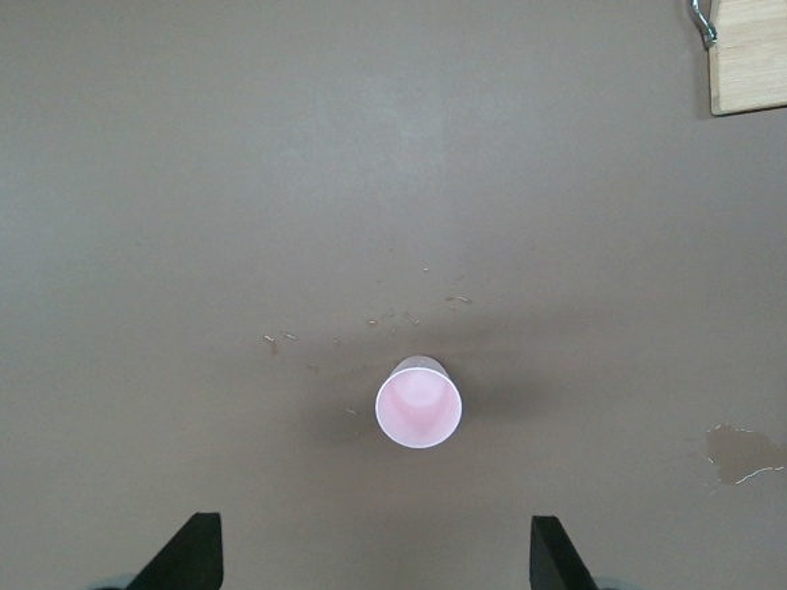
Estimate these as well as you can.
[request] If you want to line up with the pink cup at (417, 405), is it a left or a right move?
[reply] Right.
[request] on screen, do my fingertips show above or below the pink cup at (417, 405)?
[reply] Below.
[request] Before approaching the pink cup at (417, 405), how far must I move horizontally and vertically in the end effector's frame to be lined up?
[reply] 1.6 cm to the right / 4.9 cm down.
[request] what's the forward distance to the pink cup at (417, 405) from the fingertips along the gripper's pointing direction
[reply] 37.6 cm.
